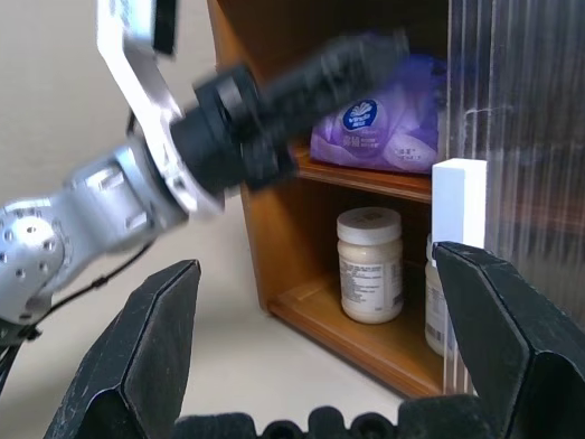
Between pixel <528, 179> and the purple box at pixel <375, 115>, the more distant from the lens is the purple box at pixel <375, 115>.
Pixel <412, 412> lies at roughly 6.2 cm from the camera.
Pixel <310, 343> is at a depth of 40.3 cm.
